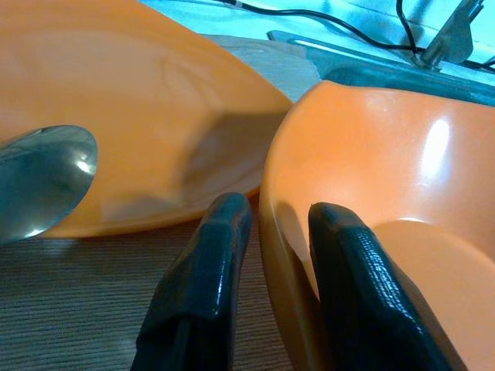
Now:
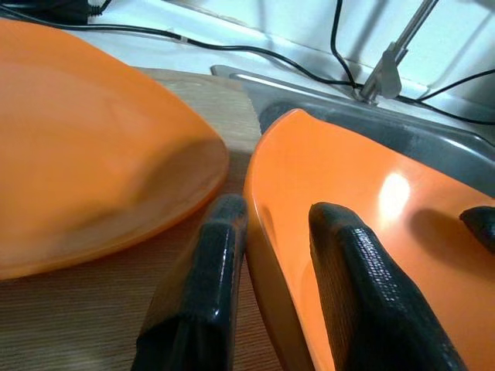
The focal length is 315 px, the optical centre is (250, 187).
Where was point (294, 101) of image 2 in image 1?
[352, 68]
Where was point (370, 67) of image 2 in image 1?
[435, 29]
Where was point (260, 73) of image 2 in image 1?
[317, 39]
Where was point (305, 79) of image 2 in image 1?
[363, 44]
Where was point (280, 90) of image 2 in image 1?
[338, 56]
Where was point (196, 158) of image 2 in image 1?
[273, 125]
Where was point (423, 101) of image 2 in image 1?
[491, 66]
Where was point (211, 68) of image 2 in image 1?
[268, 34]
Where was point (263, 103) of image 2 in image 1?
[324, 70]
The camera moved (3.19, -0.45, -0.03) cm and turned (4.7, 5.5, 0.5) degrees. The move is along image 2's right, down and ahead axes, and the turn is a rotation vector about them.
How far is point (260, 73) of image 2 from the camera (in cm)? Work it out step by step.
Same point in image 1: (317, 39)
Lens distortion: small
Without the rotation = (317, 39) rotated by (-4.7, -5.5, -0.5) degrees = (283, 71)
Disparity in x = 283 - 260 = 23 px
Pixels from centre = 283 - 250 = 33 px
Depth = (focal length × move right - pixels from centre × move ahead) / disparity = (315 × 3.19 - 33 × (-0.03)) / 23 = (1004.85 - (-0.99)) / 23 = 1005.84 / 23 = 43.7 cm
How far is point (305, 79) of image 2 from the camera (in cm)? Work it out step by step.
Same point in image 1: (363, 44)
Lens distortion: small
Without the rotation = (363, 44) rotated by (-4.7, -5.5, -0.5) degrees = (326, 77)
Disparity in x = 326 - 305 = 21 px
Pixels from centre = 326 - 250 = 76 px
Depth = (focal length × move right - pixels from centre × move ahead) / disparity = (315 × 3.19 - 76 × (-0.03)) / 21 = (1004.85 - (-2.28)) / 21 = 1007.13 / 21 = 48.0 cm
